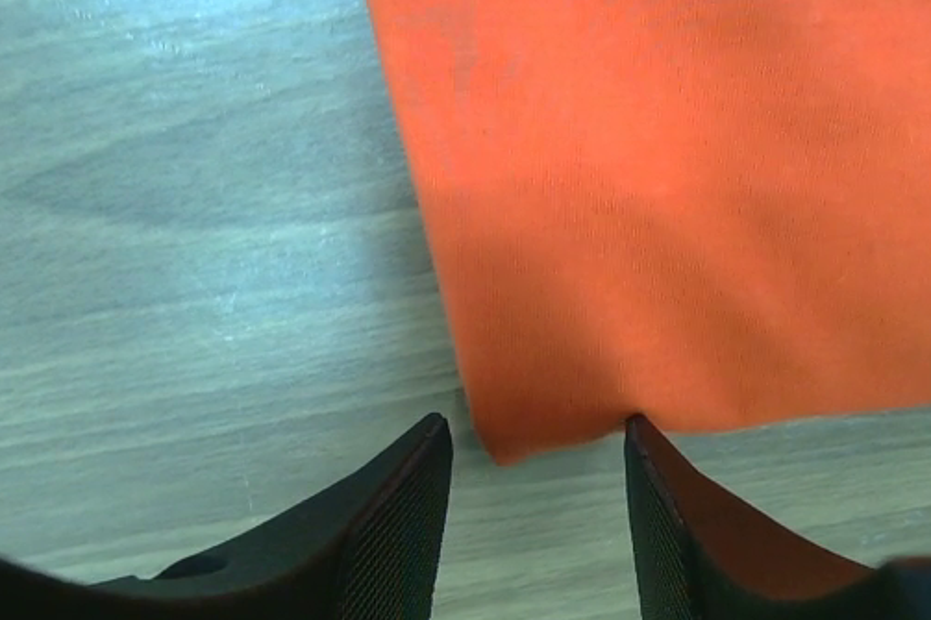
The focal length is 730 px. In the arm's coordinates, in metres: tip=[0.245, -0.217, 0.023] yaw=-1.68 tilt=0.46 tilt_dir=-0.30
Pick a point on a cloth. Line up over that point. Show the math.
Cloth: at (763, 156)
Spot straight below the gripper: (531, 420)
Offset right in the picture ≈ 0.043 m
Offset up in the picture ≈ 0.054 m
Picture right, in the arm's axes = (cos(yaw), sin(yaw)) = (cos(-1.68), sin(-1.68)) = (-0.109, -0.994)
Picture up, in the arm's axes = (-sin(yaw), cos(yaw)) = (0.994, -0.109)
Move = offset right × picture right + offset up × picture up = 0.043 × (-0.109, -0.994) + 0.054 × (0.994, -0.109) = (0.049, -0.049) m
Goal = tip + move = (0.245, -0.217) + (0.049, -0.049) = (0.294, -0.266) m
Distance to move = √(0.049² + (-0.049)²) = 0.069 m
Lined up before moving (within 0.02 m)? 0.069 ≥ 0.02, so no
